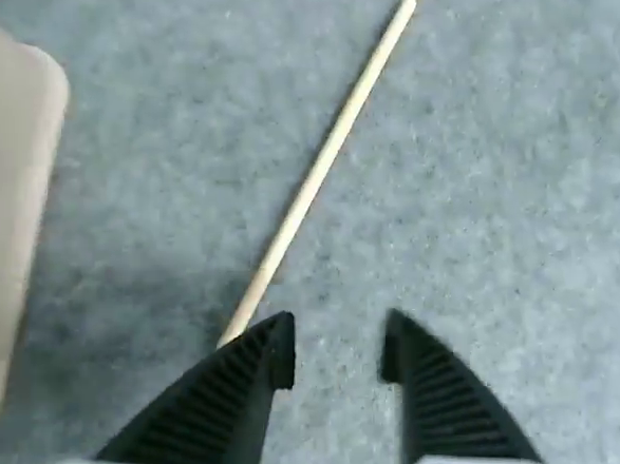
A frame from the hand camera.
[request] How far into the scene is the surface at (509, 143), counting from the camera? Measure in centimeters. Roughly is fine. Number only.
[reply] 18
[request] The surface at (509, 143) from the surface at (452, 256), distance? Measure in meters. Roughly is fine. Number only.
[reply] 0.05
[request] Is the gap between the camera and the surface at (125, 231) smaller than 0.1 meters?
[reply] no
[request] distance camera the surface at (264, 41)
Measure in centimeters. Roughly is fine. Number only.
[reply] 18
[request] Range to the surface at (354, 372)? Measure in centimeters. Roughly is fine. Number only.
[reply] 17
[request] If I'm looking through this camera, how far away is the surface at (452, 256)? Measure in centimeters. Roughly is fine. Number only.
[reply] 18
